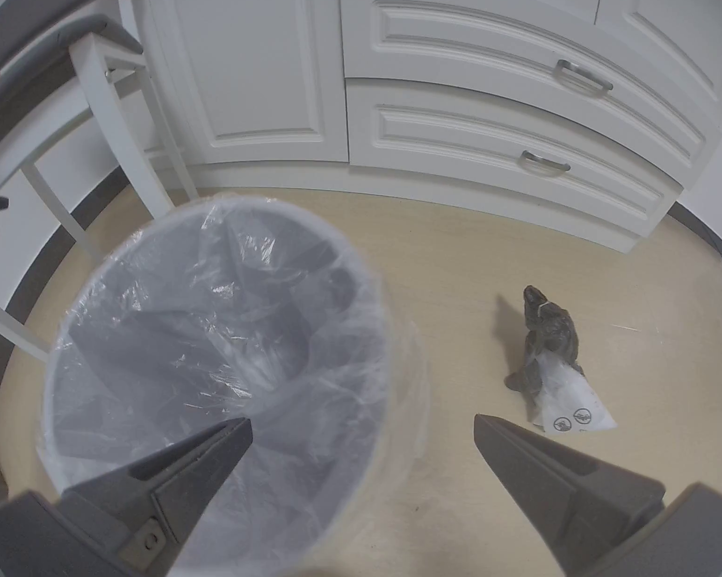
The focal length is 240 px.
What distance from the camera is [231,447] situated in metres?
0.07

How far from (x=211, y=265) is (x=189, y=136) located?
0.58 metres

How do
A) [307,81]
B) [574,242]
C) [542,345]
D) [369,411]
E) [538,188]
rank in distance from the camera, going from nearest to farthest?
[369,411]
[542,345]
[307,81]
[538,188]
[574,242]

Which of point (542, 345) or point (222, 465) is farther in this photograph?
point (542, 345)

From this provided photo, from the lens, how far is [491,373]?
1.049ft

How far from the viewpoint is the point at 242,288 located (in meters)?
0.18

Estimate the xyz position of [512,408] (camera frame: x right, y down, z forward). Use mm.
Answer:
(218, 168, 288)

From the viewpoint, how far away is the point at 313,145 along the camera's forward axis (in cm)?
47.8

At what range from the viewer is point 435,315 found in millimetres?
379

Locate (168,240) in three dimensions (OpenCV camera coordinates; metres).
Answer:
(-0.142, -0.037, 0.148)

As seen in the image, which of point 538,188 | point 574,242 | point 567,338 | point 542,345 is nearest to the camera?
point 567,338

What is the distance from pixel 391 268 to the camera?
0.44 m

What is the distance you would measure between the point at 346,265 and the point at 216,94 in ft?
1.88

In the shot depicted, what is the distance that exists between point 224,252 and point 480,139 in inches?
18.73

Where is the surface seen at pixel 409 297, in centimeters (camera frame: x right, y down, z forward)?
(8.1, 1.5, 39.9)

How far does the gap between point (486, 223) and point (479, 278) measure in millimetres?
174

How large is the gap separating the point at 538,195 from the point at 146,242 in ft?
2.13

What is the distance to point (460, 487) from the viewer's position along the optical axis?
23.3 centimetres

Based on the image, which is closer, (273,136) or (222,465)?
(222,465)

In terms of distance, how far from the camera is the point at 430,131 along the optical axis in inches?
15.96

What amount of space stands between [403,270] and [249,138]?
46.2 centimetres

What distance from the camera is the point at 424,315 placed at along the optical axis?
380 mm

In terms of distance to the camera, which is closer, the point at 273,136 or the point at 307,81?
the point at 307,81
